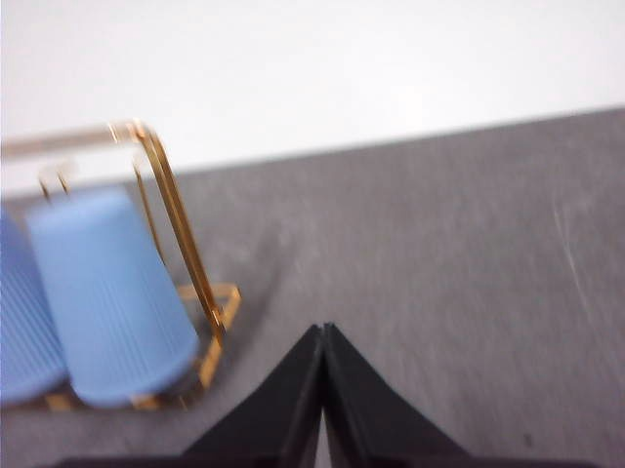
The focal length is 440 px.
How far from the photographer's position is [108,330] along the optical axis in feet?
0.840

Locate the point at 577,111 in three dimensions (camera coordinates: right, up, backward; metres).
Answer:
(0.387, 0.183, -0.667)

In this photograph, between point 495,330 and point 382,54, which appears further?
point 382,54

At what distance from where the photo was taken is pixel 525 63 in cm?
63.9

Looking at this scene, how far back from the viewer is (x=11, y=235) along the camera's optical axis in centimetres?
28.4

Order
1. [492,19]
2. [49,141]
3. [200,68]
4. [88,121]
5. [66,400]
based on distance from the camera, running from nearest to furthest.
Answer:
[49,141] < [66,400] < [492,19] < [200,68] < [88,121]

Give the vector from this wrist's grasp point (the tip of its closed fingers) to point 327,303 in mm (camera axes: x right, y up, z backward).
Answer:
(5, -32, -258)

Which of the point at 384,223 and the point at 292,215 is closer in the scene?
the point at 384,223

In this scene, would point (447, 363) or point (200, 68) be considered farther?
point (200, 68)

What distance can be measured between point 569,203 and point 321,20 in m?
0.418

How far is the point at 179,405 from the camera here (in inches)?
12.24

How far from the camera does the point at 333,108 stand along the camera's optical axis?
69.9 cm

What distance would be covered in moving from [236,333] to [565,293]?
262 millimetres

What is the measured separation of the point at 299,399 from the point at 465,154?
1.934ft

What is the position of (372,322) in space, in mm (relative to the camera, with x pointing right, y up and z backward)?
(42, -72, -351)

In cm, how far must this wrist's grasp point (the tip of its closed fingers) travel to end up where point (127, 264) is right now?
17.5

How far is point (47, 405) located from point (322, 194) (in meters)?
0.373

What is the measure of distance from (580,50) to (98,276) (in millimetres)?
679

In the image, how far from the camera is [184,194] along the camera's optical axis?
2.208ft

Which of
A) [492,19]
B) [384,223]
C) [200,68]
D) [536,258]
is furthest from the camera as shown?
[200,68]

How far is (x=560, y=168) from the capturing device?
52.7 centimetres

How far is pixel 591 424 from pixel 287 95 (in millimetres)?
591

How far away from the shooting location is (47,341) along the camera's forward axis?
0.291 m

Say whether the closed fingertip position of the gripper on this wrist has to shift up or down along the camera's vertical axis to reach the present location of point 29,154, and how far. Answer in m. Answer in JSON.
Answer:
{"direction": "up", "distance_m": 0.084}

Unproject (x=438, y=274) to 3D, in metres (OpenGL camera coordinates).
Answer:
(0.105, -0.037, -0.389)

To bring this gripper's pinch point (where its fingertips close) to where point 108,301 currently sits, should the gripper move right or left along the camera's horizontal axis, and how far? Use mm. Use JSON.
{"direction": "left", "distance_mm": 122}

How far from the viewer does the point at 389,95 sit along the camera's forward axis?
681 mm
